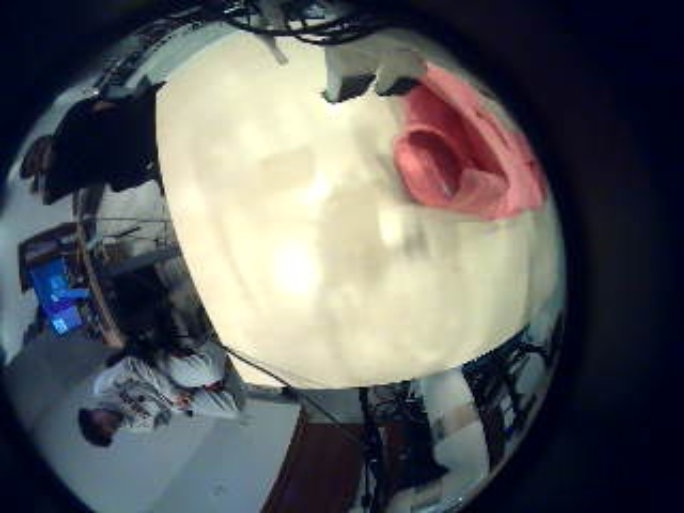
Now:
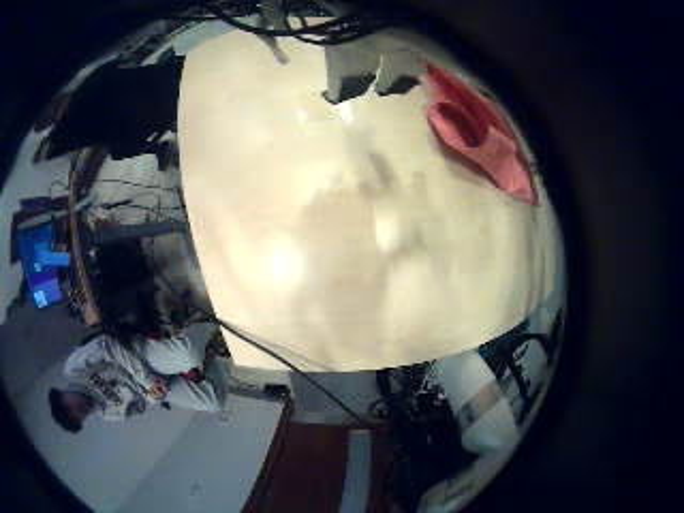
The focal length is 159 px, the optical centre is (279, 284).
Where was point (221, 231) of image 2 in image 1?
[218, 291]
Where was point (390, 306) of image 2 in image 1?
[353, 343]
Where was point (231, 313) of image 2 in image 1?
[235, 346]
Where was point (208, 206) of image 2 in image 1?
[205, 271]
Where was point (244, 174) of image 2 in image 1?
[226, 248]
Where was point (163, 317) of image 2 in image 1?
[181, 332]
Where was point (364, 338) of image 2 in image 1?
[336, 365]
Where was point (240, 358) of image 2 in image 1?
[246, 377]
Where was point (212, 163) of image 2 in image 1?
[200, 237]
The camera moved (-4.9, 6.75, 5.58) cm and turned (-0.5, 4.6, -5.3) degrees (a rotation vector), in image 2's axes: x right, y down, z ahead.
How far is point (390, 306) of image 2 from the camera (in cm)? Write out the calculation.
Same point in image 1: (353, 343)
Lens distortion: too large to triangulate
Depth ≈ 16.5 cm
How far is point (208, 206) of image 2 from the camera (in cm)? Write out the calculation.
Same point in image 1: (205, 271)
Lens distortion: too large to triangulate
Depth ≈ 18.8 cm
